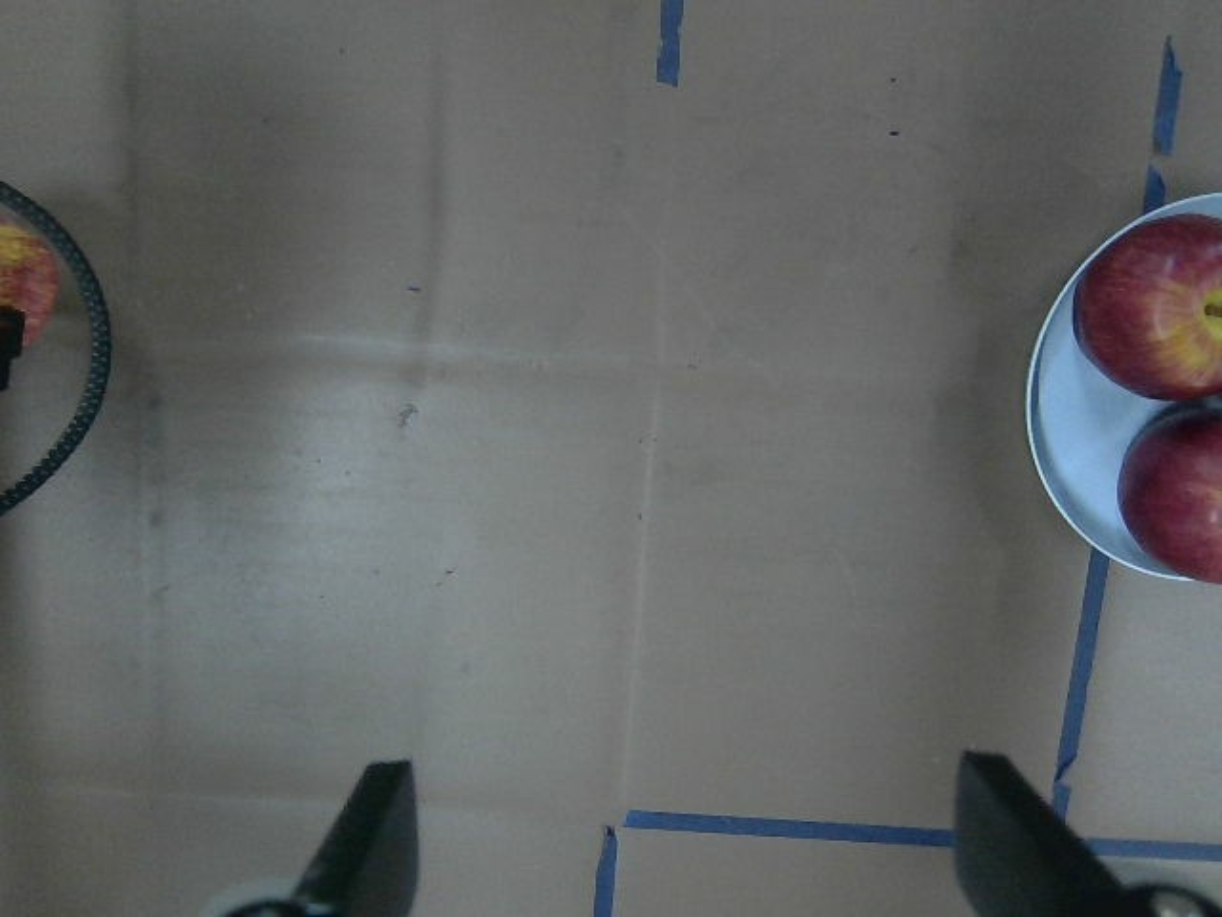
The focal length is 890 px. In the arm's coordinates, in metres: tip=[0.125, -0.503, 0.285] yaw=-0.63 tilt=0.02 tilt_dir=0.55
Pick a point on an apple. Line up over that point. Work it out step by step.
Apple: pixel (1148, 297)
Going straight down, the gripper lands at: (641, 527)
Error right in the image: about 0.206 m
Error up in the image: about 0.101 m
Image right, in the arm's axes = (cos(yaw), sin(yaw)) = (cos(-0.63), sin(-0.63)) = (0.808, -0.589)
Image up, in the arm's axes = (-sin(yaw), cos(yaw)) = (0.589, 0.808)
Move = error right * image right + error up * image up = 0.206 * (0.808, -0.589) + 0.101 * (0.589, 0.808) = (0.226, -0.040) m
Target = tip + move = (0.125, -0.503) + (0.226, -0.040) = (0.351, -0.543) m
Length of the move = sqrt(0.226^2 + (-0.040)^2) = 0.230 m
Lined up to begin with (within 0.02 m)? 0.230 >= 0.02, so no
